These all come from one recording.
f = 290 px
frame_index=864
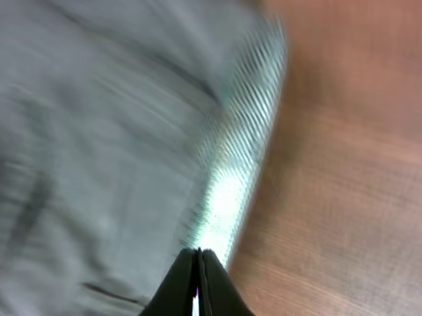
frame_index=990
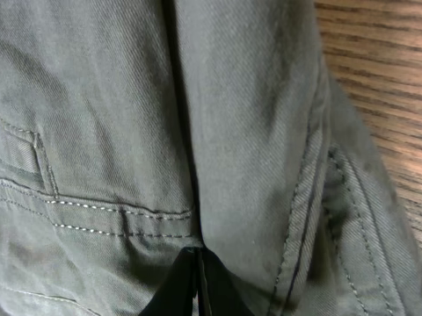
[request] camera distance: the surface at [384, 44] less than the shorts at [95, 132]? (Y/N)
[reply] Y
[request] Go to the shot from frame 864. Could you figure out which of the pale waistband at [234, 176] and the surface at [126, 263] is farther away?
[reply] The surface at [126, 263]
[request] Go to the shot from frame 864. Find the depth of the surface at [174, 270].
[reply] 7.3 centimeters
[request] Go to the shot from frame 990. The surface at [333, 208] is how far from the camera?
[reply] 8.2 centimeters
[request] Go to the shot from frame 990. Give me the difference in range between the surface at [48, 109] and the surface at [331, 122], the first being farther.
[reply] 2.8 centimeters
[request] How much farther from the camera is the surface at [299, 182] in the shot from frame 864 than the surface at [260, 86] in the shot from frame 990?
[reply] 9.8 centimeters
